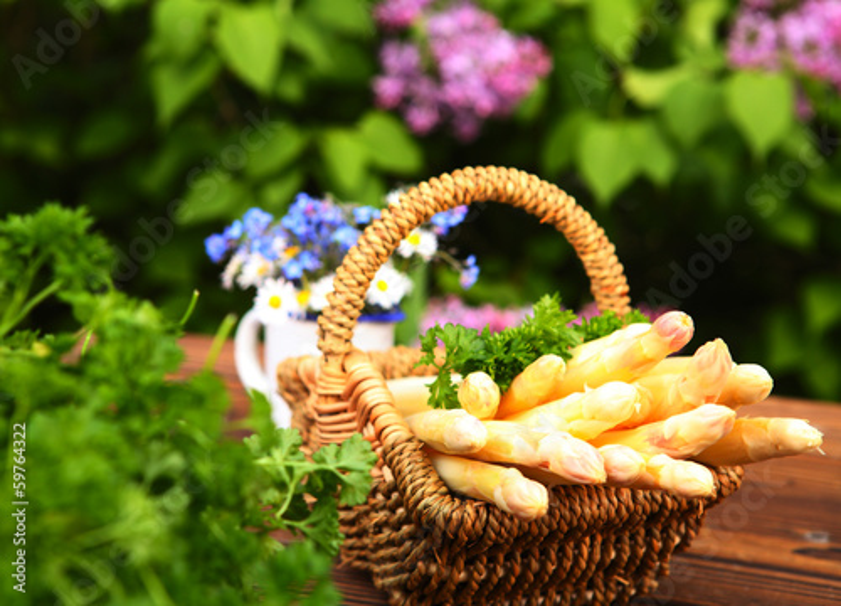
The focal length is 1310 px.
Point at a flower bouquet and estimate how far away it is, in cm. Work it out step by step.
Position in the image: (320, 251)
Opposite edges: (212, 258), (475, 258)
Span in the image = 475 − 212 = 263 px
Actual span ≈ 16.7 cm
Distance from the camera = focal length × actual span / span in the image = 1310 × 16.7 / 263 = 83.2 cm
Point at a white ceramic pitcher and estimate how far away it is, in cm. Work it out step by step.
Position in the image: (291, 347)
Opposite edges: (236, 364), (394, 325)
Span in the image = √((394 − 236)² + (364 − 325)²) = 163 px
Actual span ≈ 10.5 cm
Distance from the camera = focal length × actual span / span in the image = 1310 × 10.5 / 163 = 84.4 cm
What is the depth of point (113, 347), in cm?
49.7
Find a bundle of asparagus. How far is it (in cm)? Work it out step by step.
Position in the image: (601, 419)
Opposite edges: (416, 433), (816, 430)
Span in the image = √((816 − 416)² + (433 − 430)²) = 400 px
Actual span ≈ 19.3 cm
Distance from the camera = focal length × actual span / span in the image = 1310 × 19.3 / 400 = 63.2 cm
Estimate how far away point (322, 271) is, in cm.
83.6
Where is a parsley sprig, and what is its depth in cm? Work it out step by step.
Position in the image: (510, 345)
Opposite edges: (419, 362), (640, 312)
Span in the image = √((640 − 419)² + (362 − 312)²) = 227 px
Actual span ≈ 11.4 cm
Distance from the camera = focal length × actual span / span in the image = 1310 × 11.4 / 227 = 65.8 cm
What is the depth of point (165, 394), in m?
0.501
